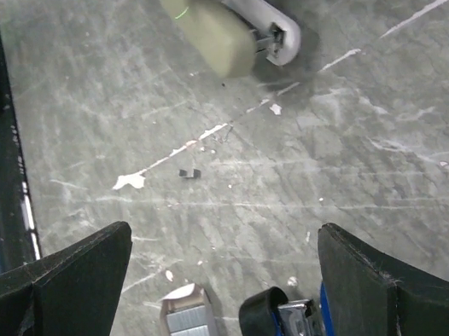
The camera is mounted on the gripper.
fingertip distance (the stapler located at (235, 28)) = 126 millimetres
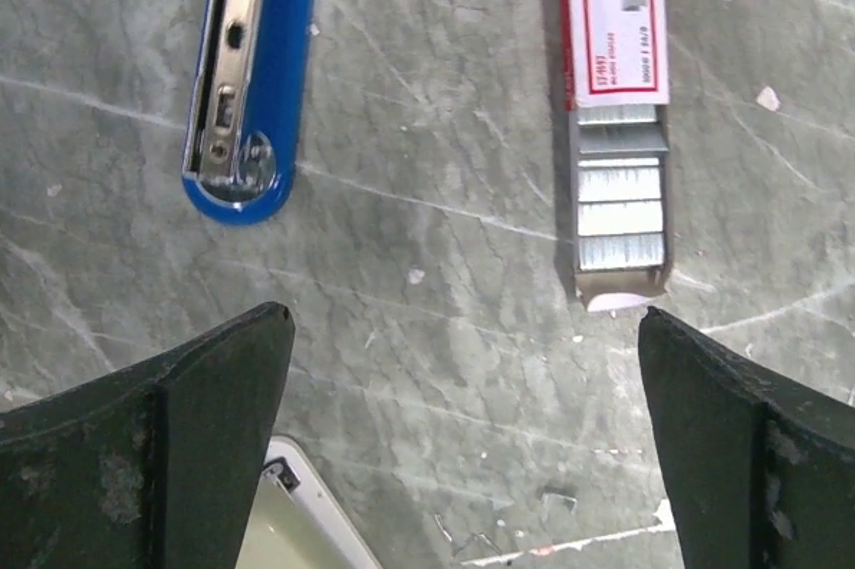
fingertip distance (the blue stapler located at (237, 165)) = 117 millimetres
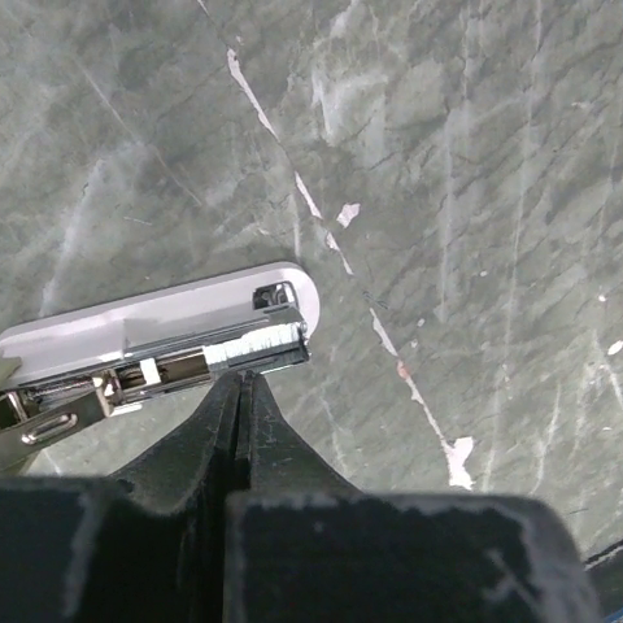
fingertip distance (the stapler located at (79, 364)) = 48 millimetres
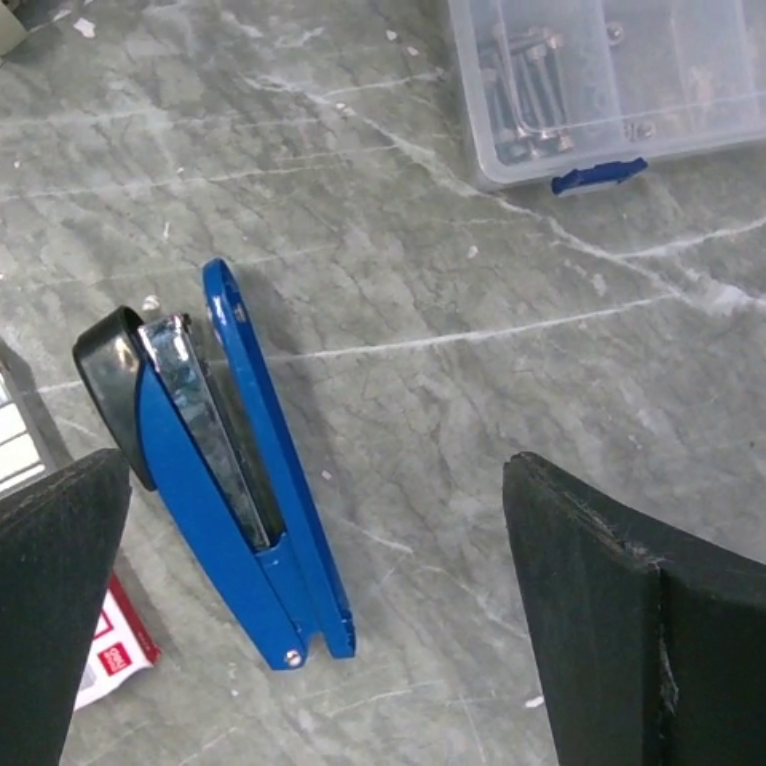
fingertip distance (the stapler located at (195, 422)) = 115 millimetres
